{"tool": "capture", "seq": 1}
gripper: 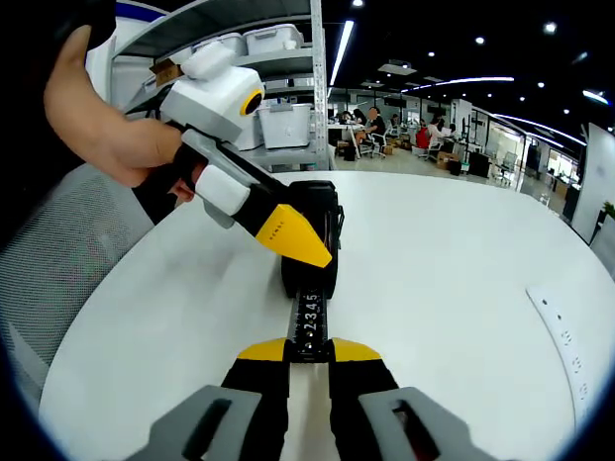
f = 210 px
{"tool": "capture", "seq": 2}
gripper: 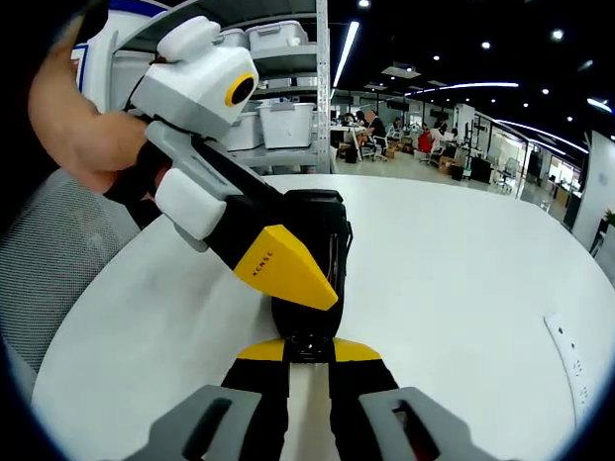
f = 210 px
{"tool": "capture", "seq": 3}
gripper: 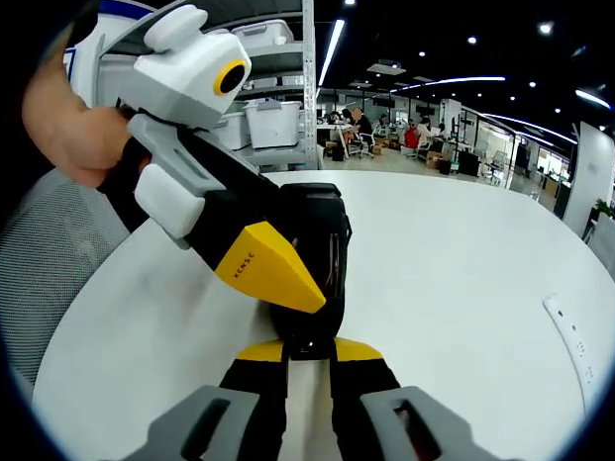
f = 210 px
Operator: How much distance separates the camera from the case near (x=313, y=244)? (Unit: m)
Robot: 0.106 m
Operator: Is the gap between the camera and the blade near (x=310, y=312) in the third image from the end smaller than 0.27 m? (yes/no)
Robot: yes
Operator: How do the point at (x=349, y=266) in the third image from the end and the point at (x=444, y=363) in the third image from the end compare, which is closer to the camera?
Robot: the point at (x=444, y=363) in the third image from the end
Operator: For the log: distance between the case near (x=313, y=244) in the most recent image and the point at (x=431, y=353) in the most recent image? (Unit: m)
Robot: 0.109 m
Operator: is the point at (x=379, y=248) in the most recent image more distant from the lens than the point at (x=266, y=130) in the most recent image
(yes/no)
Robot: no
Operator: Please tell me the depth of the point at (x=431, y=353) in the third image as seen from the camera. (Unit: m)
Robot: 0.104 m
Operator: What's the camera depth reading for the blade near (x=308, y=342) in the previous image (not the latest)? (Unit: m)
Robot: 0.109 m
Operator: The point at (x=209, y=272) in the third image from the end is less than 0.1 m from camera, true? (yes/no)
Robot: no
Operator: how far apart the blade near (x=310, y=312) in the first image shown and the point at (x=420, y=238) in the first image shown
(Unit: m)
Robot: 0.191 m
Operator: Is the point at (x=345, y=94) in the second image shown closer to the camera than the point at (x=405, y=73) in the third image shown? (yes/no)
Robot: no
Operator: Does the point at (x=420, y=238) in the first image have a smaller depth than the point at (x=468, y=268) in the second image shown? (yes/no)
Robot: no
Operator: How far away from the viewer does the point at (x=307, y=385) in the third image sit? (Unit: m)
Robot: 0.097 m
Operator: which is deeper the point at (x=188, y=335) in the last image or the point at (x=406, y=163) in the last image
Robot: the point at (x=406, y=163) in the last image
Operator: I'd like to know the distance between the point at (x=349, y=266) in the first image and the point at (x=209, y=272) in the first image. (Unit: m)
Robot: 0.151 m
